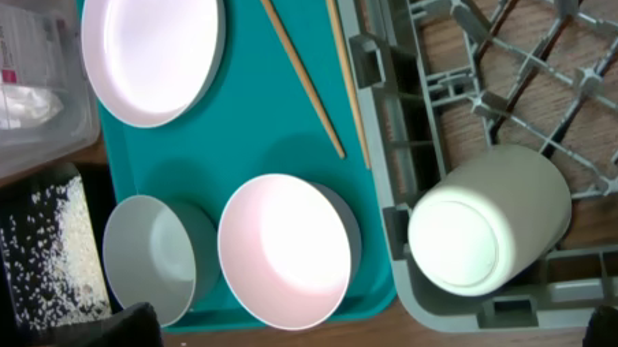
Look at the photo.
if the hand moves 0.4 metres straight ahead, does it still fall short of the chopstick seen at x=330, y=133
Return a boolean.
false
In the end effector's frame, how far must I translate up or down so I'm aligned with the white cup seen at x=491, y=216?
In the gripper's own frame, the vertical correction needed to align with the white cup seen at x=491, y=216 is 0.034 metres down.
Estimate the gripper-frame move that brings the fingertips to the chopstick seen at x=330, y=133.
It's 0.035 metres left, 0.054 metres down and 0.265 metres forward in the gripper's frame.
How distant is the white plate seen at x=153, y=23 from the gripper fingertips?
approx 0.436 metres
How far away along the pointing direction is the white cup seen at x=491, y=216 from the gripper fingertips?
Around 0.103 metres forward.
